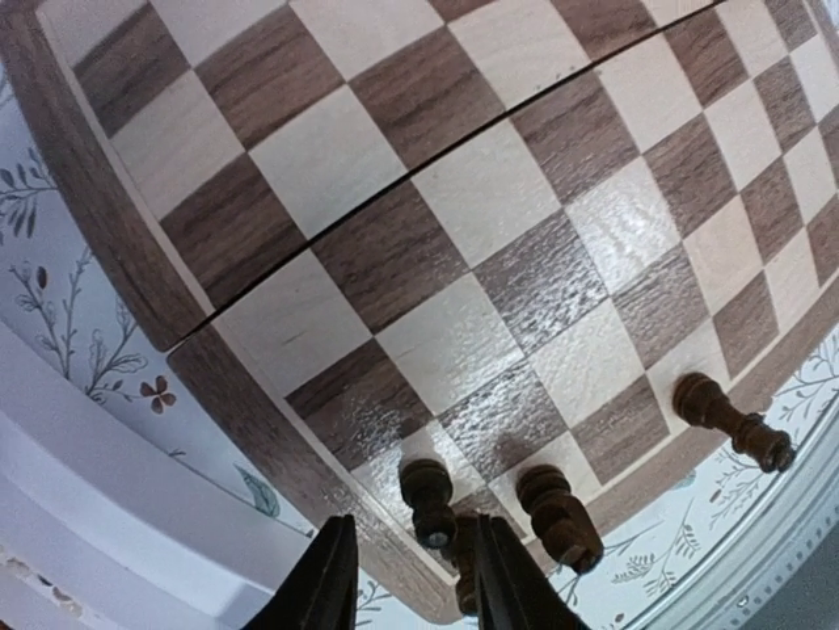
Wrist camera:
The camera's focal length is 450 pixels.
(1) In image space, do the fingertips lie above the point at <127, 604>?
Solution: Yes.
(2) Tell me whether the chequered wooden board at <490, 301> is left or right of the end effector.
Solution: The chequered wooden board at <490, 301>? right.
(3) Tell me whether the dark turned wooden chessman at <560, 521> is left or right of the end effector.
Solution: The dark turned wooden chessman at <560, 521>? right.
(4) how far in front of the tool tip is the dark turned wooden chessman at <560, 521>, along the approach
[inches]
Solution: Roughly 0.4 in ahead of the tips.
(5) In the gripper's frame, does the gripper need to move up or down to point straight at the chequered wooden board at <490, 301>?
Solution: Move the gripper up.
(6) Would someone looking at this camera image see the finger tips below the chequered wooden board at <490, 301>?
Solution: Yes.
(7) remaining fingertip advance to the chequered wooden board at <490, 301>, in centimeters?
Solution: That'd be 4.5 cm.
